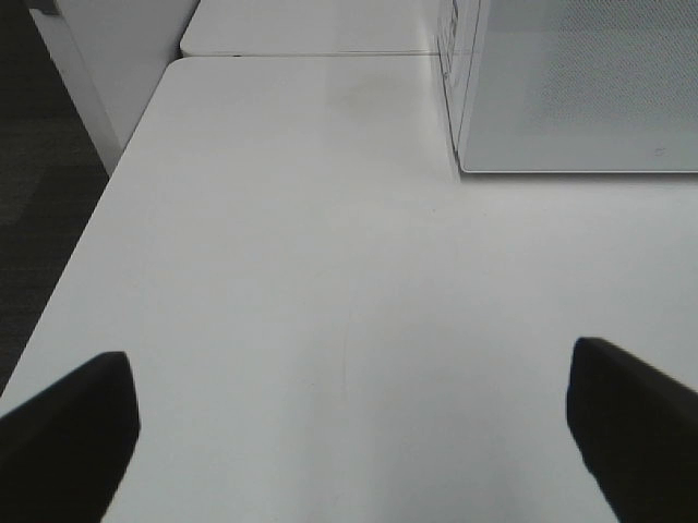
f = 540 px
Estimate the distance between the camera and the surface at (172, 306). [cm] Maybe 43.9 centimetres.
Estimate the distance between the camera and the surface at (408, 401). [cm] Maybe 37.8 centimetres.
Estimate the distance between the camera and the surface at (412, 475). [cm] Maybe 34.4 centimetres.
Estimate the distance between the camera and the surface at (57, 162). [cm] Maybe 171.1 centimetres.
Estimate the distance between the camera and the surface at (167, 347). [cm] Maybe 41.3 centimetres.
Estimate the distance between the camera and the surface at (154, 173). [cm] Maybe 55.4 centimetres.
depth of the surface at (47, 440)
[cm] 8.8 centimetres, roughly.
